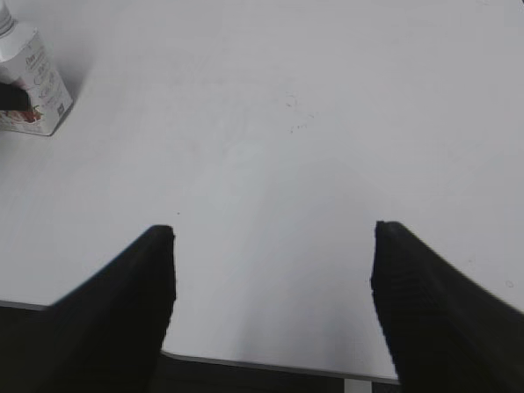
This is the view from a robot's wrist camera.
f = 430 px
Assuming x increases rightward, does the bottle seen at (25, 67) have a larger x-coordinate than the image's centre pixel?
No
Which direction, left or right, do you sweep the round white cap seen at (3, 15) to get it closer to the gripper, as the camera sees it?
Right
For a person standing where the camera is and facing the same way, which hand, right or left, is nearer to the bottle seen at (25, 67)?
Left
